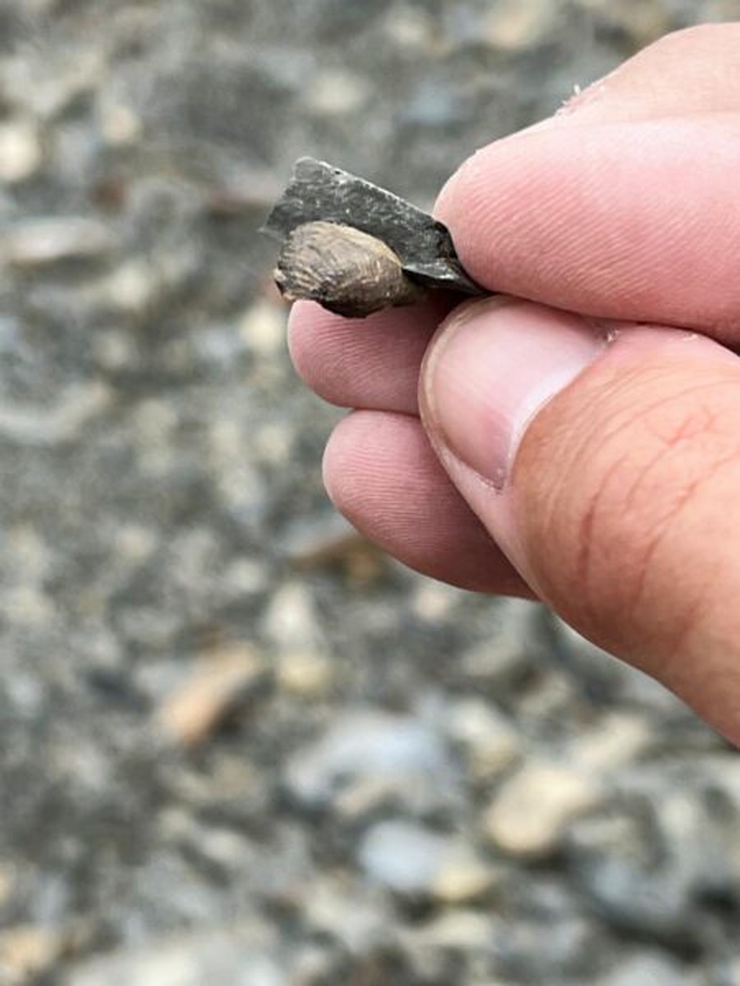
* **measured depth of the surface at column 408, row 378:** 21.0 centimeters
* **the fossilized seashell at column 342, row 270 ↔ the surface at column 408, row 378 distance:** 3.4 centimeters
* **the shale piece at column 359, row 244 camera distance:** 18.0 centimeters
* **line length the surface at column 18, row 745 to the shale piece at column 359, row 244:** 11.1 centimeters
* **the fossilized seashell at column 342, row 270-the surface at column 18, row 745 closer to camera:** The fossilized seashell at column 342, row 270
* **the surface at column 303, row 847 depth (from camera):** 25.5 centimeters
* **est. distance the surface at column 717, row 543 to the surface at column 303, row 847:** 10.3 centimeters
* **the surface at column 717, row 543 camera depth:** 16.6 centimeters
